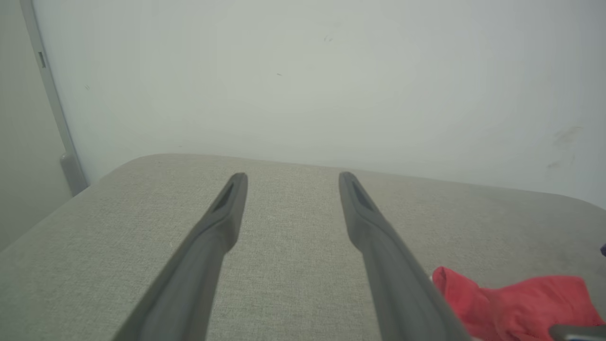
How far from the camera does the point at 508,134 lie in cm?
62.9

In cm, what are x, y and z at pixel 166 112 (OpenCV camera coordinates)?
(-37.5, -13.6, 64.0)

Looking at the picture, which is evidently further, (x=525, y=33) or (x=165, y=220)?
(x=525, y=33)

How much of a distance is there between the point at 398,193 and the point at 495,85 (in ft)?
1.425

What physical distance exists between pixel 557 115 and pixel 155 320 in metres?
0.934

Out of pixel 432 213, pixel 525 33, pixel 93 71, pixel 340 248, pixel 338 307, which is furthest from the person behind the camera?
pixel 93 71

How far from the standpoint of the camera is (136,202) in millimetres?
337

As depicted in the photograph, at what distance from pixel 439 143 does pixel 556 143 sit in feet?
1.149

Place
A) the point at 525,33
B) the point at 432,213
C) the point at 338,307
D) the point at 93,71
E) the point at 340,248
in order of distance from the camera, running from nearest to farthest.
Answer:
1. the point at 338,307
2. the point at 340,248
3. the point at 432,213
4. the point at 525,33
5. the point at 93,71

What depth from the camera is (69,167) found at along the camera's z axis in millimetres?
699

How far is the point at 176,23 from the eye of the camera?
540 mm

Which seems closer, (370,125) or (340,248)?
(340,248)

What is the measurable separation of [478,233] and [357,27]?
1.567 ft

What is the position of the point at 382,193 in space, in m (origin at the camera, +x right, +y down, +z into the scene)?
(0.145, 0.057, 0.417)

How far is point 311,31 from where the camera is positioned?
536mm

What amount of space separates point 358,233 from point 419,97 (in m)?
0.617

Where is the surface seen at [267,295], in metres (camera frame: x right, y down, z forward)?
(-0.034, 0.133, 0.228)

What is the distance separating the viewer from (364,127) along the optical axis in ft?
2.075

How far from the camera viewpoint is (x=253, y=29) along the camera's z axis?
53.9 centimetres

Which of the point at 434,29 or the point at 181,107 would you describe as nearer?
the point at 434,29

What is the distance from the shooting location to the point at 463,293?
21.1cm

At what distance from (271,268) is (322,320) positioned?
0.074 meters

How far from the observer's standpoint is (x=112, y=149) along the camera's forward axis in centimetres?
70.3
